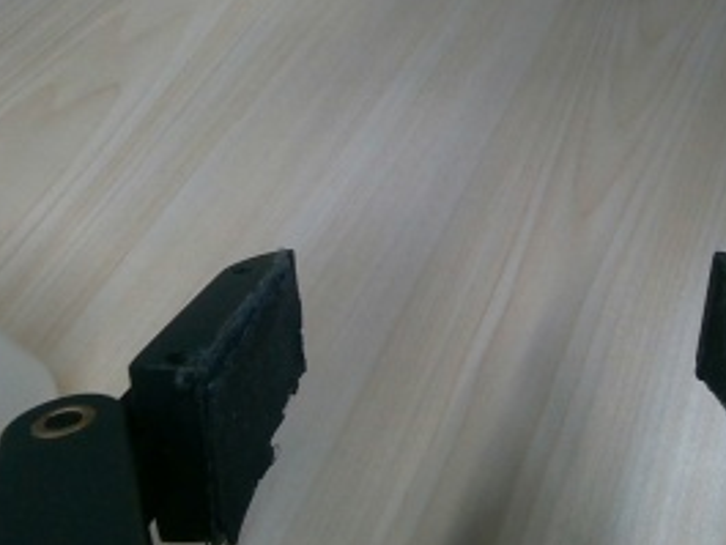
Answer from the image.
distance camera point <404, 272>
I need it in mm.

176 millimetres

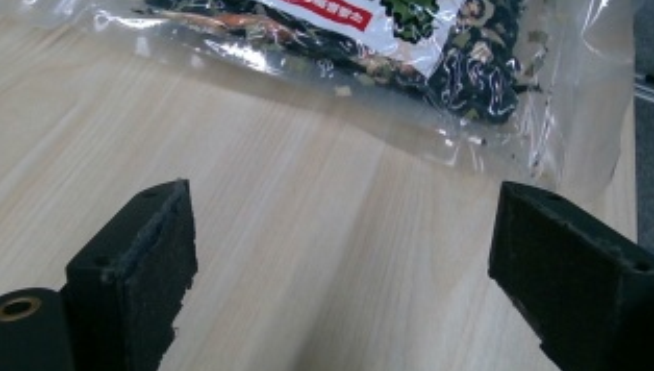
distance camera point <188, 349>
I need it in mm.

139 millimetres

